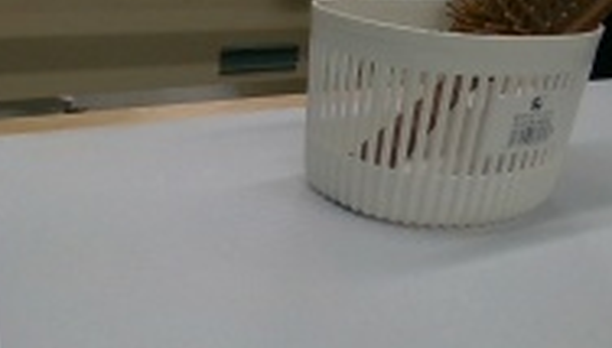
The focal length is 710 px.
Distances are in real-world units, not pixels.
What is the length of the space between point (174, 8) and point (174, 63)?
0.420 feet

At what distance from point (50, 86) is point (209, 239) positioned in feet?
4.184

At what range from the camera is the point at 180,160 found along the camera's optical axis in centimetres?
42.7

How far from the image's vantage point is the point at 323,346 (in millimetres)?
268

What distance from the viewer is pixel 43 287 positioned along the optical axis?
0.928 feet

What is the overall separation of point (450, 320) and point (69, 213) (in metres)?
0.190

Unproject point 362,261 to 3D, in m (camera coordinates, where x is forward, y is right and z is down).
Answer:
(0.333, 0.026, 0.041)

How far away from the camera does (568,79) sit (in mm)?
362

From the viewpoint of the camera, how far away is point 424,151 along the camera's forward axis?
352 mm

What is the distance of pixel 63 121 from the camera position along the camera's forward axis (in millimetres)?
505

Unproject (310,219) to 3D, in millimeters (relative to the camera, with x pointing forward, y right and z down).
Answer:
(370, 2, 24)

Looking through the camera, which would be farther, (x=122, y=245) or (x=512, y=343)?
(x=122, y=245)

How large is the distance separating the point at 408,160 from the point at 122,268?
14.9 centimetres

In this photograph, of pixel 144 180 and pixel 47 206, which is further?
pixel 144 180

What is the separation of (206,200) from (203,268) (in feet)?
0.245

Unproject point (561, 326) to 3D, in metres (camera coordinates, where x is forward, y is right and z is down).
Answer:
(0.297, 0.104, 0.063)

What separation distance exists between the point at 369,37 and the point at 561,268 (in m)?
0.143

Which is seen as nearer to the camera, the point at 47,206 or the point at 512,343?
the point at 512,343

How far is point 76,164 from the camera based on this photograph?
1.337 ft

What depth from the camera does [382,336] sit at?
10.94 inches

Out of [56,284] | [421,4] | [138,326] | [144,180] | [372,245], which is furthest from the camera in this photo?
[421,4]

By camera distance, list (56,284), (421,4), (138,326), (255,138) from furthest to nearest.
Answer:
1. (255,138)
2. (421,4)
3. (56,284)
4. (138,326)

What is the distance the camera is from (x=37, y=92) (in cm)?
148.0
